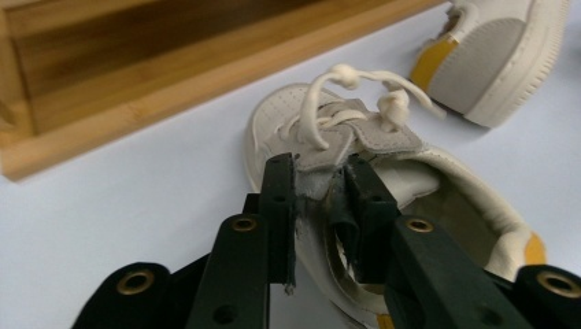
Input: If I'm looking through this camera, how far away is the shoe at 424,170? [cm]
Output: 12.2
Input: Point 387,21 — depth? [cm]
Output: 28.1
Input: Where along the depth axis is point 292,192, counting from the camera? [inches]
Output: 3.4
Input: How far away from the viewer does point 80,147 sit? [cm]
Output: 18.8
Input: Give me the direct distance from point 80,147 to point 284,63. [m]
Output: 0.156
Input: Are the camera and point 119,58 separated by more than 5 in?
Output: yes
